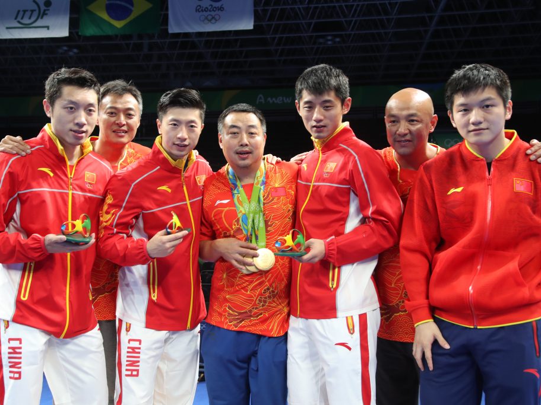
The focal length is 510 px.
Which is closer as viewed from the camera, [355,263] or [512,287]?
[512,287]

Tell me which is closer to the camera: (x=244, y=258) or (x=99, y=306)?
(x=244, y=258)

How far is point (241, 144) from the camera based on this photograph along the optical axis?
3.15 metres

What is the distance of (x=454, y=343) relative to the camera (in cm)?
253

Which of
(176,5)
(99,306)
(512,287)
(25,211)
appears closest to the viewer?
(512,287)

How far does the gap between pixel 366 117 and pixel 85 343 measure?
1656 centimetres

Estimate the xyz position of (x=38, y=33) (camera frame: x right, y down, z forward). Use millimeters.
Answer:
(-4415, -3227, 9766)

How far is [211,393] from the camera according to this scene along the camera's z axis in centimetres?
311

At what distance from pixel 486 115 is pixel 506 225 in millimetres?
565

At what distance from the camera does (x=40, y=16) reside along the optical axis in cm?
980

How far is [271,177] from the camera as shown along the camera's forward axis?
3.27 m

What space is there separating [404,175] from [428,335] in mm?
1201

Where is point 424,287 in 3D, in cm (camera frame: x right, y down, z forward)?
(80, 45, 266)

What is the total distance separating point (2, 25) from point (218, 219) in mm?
9195

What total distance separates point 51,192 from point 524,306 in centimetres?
262

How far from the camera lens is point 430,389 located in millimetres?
2579

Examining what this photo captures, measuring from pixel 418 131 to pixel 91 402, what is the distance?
104 inches

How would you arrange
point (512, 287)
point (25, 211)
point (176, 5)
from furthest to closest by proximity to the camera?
point (176, 5) → point (25, 211) → point (512, 287)

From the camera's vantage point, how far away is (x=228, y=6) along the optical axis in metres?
9.59

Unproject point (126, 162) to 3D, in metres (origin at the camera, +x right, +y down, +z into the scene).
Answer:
(-1.09, -0.30, 3.86)

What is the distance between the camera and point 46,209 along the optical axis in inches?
116

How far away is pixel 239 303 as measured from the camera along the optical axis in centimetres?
308
